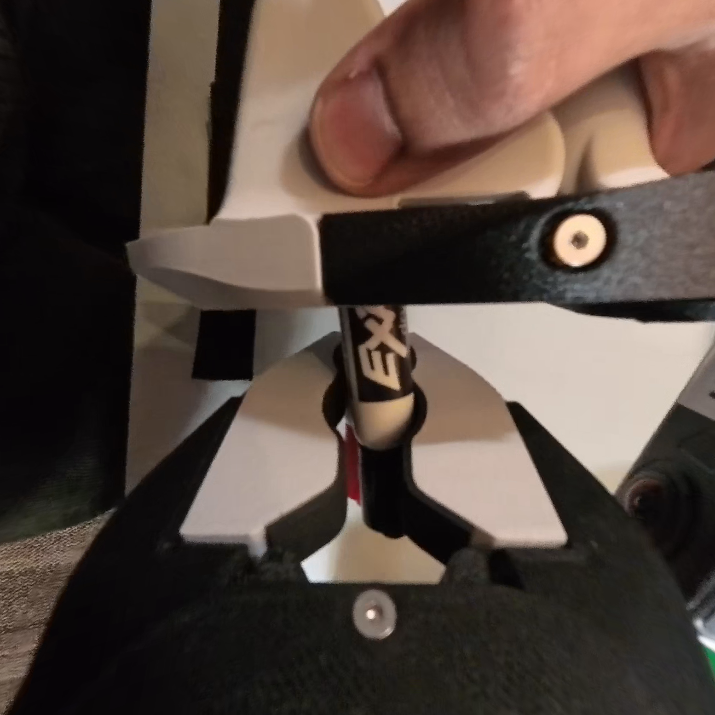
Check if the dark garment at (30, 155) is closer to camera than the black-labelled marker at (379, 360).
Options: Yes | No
No
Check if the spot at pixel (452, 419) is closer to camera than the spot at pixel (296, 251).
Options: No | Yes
No
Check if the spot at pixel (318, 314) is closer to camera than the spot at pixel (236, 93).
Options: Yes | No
No
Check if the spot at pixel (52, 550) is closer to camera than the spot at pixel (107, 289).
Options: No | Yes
No
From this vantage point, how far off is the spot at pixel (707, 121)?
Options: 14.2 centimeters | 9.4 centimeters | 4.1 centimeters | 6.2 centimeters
6.2 centimeters
